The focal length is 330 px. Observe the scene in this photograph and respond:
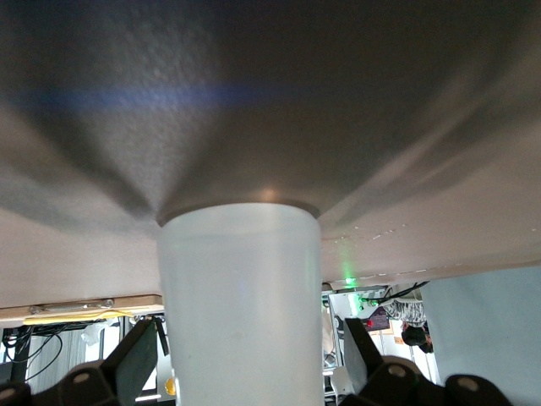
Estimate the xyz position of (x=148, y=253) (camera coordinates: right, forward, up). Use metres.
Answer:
(-0.075, 0.197, -0.030)

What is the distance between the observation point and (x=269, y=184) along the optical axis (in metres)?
0.11

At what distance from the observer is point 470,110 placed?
7.5 cm

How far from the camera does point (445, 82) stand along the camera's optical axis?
0.06 m

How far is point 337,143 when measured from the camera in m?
0.08

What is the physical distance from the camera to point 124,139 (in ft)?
0.24

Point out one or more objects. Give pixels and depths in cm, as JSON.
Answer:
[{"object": "bottle", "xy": [241, 296], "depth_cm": 11.5}]

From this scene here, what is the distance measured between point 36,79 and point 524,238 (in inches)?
15.14

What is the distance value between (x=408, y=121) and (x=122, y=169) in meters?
0.07

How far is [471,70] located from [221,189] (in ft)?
0.24

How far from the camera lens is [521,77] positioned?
0.211 ft

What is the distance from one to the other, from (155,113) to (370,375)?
107 mm

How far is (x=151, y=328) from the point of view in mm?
145

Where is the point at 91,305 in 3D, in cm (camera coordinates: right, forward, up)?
(-27.6, 49.5, -15.5)

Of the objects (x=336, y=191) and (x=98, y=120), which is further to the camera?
(x=336, y=191)

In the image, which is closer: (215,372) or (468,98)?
(468,98)

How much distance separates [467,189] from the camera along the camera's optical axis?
5.31 inches
